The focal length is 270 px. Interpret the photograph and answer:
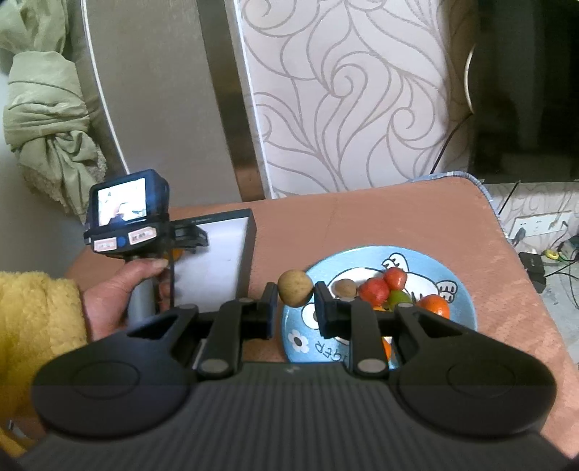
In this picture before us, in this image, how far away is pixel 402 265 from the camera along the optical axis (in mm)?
312

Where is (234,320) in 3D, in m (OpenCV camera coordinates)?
(-0.019, 0.031, 0.081)

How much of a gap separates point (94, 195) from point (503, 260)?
528 millimetres

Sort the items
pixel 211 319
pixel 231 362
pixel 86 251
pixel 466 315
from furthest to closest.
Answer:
pixel 86 251 → pixel 466 315 → pixel 211 319 → pixel 231 362

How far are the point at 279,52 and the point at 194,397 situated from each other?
55.0 centimetres

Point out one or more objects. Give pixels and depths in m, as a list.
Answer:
- brown fruit [295,288]: 0.129 m

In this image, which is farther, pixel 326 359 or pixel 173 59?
pixel 173 59

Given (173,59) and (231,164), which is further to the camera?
(231,164)

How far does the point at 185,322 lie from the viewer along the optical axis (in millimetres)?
76

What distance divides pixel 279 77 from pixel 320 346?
0.48 metres

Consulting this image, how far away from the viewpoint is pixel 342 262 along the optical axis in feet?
1.06

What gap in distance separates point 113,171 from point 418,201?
0.69 m

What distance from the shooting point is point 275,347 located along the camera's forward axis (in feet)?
0.87

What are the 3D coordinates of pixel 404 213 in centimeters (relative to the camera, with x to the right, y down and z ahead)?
(18.7, -1.7, 42.9)

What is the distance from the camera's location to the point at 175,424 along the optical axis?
0.04 metres

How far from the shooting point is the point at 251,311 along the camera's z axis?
3.80 inches

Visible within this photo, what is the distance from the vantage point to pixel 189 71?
1.407ft

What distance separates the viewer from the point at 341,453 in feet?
0.10
